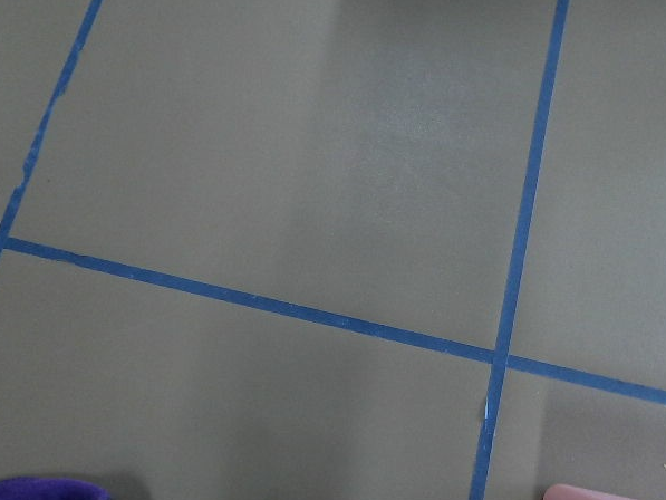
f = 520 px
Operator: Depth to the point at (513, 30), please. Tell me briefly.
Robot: It's 44.3 centimetres away.
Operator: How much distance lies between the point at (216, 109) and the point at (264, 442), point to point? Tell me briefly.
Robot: Estimated: 26.8 centimetres.
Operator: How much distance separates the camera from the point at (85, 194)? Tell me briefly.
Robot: The point at (85, 194) sits about 42.2 centimetres away.
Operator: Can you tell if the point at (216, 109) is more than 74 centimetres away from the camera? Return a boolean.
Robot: False
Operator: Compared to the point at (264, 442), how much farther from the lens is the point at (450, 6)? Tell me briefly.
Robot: Roughly 7.7 centimetres farther from the camera.
